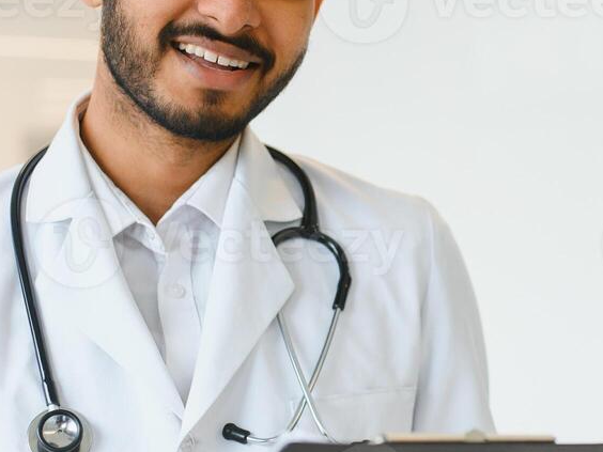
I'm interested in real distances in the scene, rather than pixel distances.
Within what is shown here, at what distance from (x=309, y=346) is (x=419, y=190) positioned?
5.12 feet

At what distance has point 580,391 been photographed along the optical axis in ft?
8.12

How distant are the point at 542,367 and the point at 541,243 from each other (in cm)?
24

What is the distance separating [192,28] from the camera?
4.18ft

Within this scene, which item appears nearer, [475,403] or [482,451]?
[482,451]

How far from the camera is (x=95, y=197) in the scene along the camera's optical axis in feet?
4.33

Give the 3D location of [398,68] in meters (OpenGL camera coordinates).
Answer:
(0.21, 0.34, -2.91)

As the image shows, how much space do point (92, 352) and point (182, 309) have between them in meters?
0.10

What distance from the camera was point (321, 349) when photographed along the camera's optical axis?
132cm

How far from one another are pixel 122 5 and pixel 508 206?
4.76 ft

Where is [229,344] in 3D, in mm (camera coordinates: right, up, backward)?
(-67, -111, -1264)

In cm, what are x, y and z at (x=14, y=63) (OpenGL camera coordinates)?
(-74, 42, -359)

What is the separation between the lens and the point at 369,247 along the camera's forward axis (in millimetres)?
1413

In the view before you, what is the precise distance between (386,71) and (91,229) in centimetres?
172

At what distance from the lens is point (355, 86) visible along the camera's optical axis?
3027 millimetres

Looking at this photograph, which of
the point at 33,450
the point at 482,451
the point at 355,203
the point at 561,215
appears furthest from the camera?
the point at 561,215

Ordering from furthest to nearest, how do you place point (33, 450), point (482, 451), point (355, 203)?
point (355, 203) → point (33, 450) → point (482, 451)

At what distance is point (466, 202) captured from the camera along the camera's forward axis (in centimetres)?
273

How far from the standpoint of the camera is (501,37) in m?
2.67

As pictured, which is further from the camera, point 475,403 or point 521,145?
point 521,145

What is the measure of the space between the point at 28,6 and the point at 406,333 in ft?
7.77

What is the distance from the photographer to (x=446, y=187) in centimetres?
278
